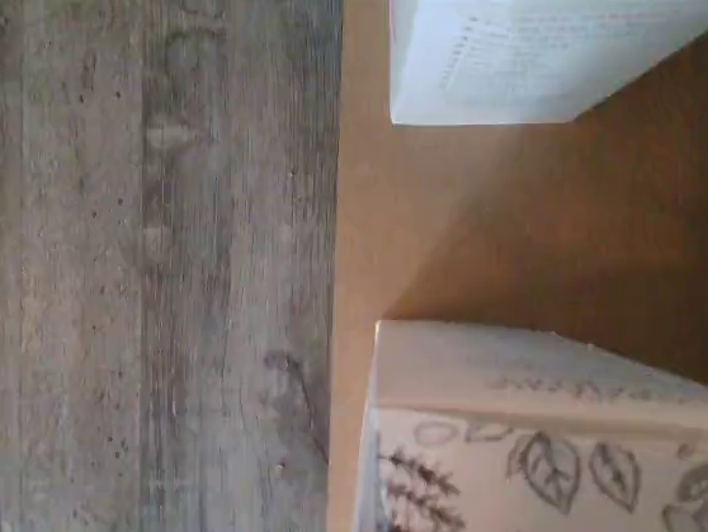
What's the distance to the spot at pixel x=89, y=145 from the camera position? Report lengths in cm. The depth of the spot at pixel x=89, y=145 is 35.5 centimetres.
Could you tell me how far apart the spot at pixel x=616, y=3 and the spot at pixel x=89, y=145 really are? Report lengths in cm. The distance separating the spot at pixel x=616, y=3 and the spot at pixel x=89, y=145 is roughly 27.6 centimetres.
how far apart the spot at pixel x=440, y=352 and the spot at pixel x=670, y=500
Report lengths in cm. The distance of the spot at pixel x=440, y=352 from the spot at pixel x=670, y=500 is about 7.6 centimetres.
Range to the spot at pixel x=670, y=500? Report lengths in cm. The spot at pixel x=670, y=500 sits 9.6 centimetres from the camera.
